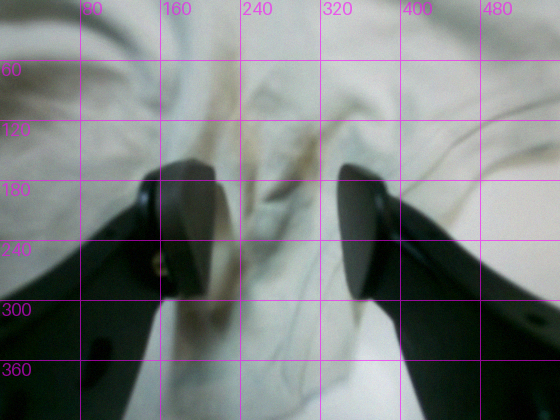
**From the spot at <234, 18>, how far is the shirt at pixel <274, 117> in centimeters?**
4.7

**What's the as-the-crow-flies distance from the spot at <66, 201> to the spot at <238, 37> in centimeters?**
10.4

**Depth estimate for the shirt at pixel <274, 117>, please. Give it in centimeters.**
14.4

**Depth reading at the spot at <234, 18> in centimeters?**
14.2

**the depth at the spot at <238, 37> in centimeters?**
14.3

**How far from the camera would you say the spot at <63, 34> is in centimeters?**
13.3

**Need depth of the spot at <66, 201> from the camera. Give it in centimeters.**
13.6

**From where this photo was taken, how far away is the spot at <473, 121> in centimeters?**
15.2

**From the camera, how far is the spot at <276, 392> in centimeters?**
14.5

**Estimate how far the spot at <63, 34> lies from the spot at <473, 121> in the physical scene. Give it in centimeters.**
18.7

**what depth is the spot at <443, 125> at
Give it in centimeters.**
15.1

